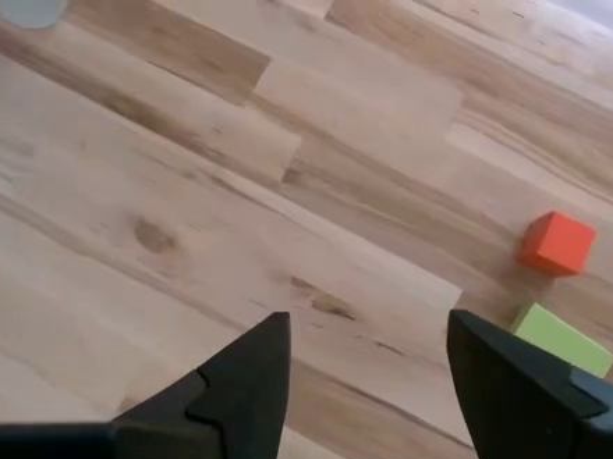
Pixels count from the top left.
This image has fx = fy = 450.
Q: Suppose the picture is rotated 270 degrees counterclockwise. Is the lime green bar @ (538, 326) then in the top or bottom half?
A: bottom
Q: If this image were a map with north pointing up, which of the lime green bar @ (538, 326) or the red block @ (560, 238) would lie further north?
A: the red block
